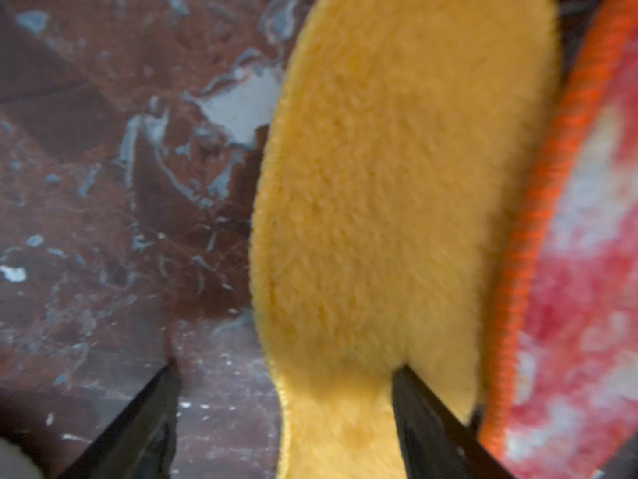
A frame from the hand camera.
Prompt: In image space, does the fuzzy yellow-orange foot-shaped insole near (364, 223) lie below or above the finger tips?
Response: Above

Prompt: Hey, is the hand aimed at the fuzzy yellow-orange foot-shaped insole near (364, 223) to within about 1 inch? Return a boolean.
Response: False

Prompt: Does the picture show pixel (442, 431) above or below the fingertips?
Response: Below

